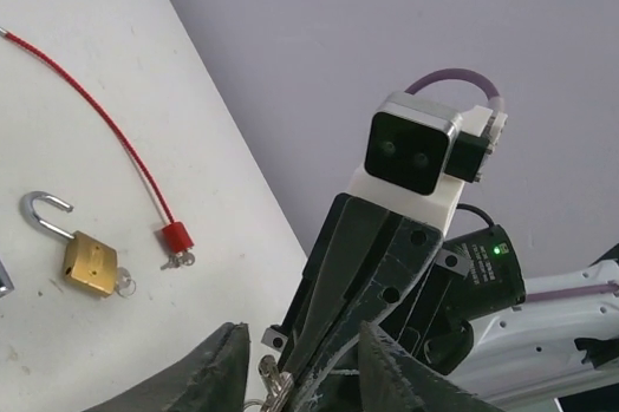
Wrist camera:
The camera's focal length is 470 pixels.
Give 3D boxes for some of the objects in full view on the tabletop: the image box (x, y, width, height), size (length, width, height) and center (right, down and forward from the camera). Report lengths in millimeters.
- brass padlock: [21, 191, 114, 106], [112, 50, 18], [-191, 37, 373] mm

